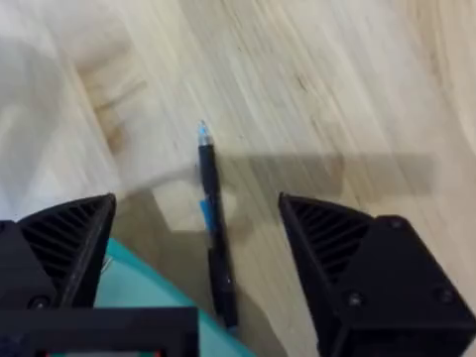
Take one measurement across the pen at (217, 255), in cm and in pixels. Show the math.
Physical size: about 14.7 cm
Endpoints: (201, 121), (227, 329)
Apparent size = sqrt((227 - 201)^2 + (329 - 121)^2) = 210 px
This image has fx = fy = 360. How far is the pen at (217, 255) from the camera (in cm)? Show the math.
Depth = focal length * physical size / apparent size = 360 * 14.7 / 210 = 25.2 cm
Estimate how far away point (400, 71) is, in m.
0.247
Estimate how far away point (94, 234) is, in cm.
17.7
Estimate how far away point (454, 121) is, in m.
0.242
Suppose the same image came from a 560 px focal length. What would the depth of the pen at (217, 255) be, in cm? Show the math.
Depth = focal length * physical size / apparent size = 560 * 14.7 / 210 = 39.2 cm
